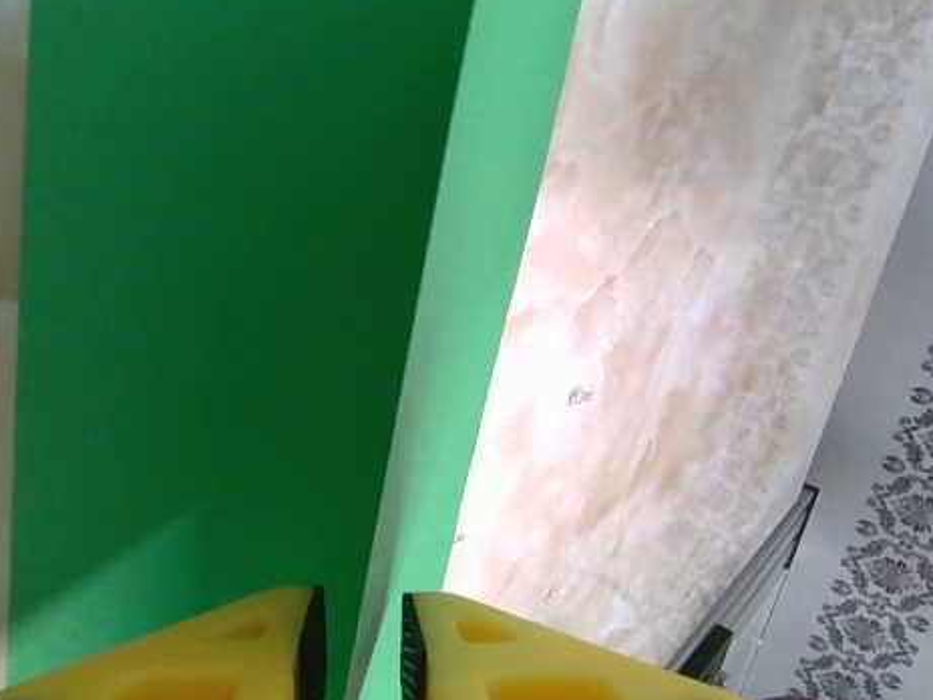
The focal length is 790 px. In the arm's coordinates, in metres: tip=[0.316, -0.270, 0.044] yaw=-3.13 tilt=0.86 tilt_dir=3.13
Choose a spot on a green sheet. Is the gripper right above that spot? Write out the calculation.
Green sheet: pixel (254, 15)
Where the gripper would land: (206, 520)
Gap right in the picture ≈ -0.003 m
Gap up in the picture ≈ 0.067 m
Picture right, in the arm's axes = (cos(yaw), sin(yaw)) = (cos(-3.13), sin(-3.13)) = (-1.000, -0.012)
Picture up, in the arm's axes = (-sin(yaw), cos(yaw)) = (0.012, -1.000)
Move = gap right * picture right + gap up * picture up = -0.003 * (-1.000, -0.012) + 0.067 * (0.012, -1.000) = (0.004, -0.067) m
Target = tip + move = (0.316, -0.270) + (0.004, -0.067) = (0.320, -0.337) m
Distance to move = sqrt(0.004^2 + (-0.067)^2) = 0.067 m
Lined up (within 0.02 m)? 0.067 >= 0.02, so no
